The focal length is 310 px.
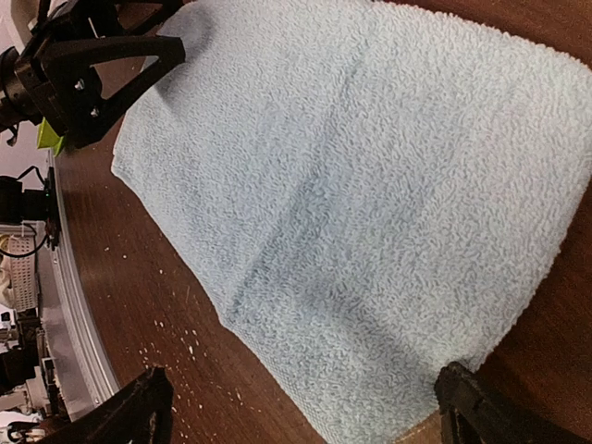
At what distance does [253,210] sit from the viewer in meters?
0.141

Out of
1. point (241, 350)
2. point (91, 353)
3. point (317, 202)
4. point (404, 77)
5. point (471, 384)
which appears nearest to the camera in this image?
point (471, 384)

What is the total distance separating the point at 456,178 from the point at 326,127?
0.171 ft

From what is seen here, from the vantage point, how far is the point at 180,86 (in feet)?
0.597

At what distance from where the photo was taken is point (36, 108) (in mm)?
159

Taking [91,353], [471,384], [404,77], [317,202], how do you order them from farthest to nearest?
1. [91,353]
2. [317,202]
3. [404,77]
4. [471,384]

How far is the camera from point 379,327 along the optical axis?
0.104m

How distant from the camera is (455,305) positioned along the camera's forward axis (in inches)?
3.48

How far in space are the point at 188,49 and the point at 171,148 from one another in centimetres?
7.0

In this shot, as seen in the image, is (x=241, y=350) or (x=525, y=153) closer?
(x=525, y=153)

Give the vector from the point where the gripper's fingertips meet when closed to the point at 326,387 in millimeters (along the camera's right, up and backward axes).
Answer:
(9, -12, -21)

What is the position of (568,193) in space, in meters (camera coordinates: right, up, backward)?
(0.078, 0.008, -0.068)

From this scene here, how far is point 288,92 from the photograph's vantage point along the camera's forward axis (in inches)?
5.10

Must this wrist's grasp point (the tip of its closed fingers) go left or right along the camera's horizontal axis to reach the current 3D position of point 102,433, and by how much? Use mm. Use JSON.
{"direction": "left", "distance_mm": 49}

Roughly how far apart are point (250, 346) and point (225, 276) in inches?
1.43

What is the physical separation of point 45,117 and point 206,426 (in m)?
0.237

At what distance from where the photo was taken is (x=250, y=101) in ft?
0.474

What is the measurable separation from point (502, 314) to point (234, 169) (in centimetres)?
13.1

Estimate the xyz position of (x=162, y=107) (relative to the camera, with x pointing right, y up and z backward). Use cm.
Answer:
(-9.7, 7.9, -19.6)

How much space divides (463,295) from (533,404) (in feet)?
0.182

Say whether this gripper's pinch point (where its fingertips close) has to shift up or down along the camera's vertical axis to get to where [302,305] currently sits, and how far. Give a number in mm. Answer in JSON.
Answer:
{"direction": "up", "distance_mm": 20}

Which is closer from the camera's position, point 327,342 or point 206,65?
point 327,342

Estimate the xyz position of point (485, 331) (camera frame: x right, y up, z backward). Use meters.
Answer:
(0.058, -0.035, -0.083)

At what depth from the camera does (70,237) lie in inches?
15.88

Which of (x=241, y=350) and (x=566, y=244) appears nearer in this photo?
(x=566, y=244)

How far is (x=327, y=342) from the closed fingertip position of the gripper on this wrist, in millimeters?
27

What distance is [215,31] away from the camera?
164 mm
